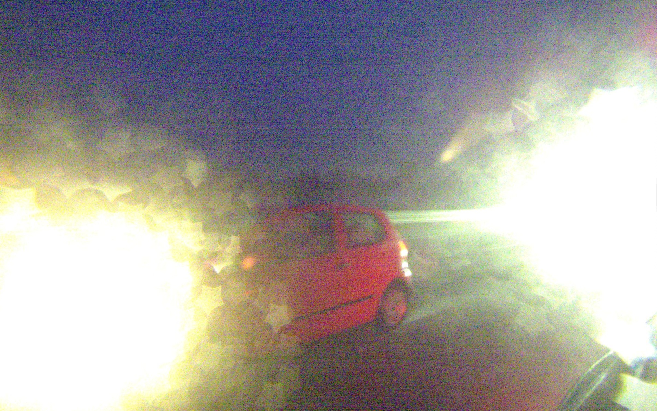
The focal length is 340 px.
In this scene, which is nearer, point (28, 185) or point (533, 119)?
point (533, 119)

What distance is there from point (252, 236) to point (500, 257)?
8038 millimetres

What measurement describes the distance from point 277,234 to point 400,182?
2459 mm

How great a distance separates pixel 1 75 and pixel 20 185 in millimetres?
1436

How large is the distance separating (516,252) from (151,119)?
1051 centimetres

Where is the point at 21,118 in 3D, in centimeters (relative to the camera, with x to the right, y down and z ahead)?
(-425, -112, 476)

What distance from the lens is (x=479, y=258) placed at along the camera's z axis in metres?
9.39

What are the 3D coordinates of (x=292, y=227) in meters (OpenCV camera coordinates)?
(-0.32, 0.25, 3.49)

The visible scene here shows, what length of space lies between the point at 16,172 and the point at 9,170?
0.08 meters

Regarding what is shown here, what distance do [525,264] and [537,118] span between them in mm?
7198

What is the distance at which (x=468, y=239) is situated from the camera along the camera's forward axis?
45.7 ft

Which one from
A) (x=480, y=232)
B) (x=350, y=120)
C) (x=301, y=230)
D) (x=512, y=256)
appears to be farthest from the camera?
(x=480, y=232)

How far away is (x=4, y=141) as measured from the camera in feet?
15.3

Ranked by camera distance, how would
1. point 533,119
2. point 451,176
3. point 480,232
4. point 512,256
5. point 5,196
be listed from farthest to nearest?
point 480,232
point 512,256
point 5,196
point 533,119
point 451,176

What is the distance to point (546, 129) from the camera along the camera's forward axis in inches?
100.0

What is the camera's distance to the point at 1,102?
4.62 m

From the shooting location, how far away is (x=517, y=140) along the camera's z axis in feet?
8.09

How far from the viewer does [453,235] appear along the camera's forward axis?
52.6ft

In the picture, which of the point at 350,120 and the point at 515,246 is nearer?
the point at 350,120

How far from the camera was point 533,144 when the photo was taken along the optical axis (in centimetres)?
263

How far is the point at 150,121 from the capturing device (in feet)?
22.3

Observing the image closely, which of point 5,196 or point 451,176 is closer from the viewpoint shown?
point 451,176

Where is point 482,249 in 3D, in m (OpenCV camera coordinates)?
(5.17, 1.52, 11.12)
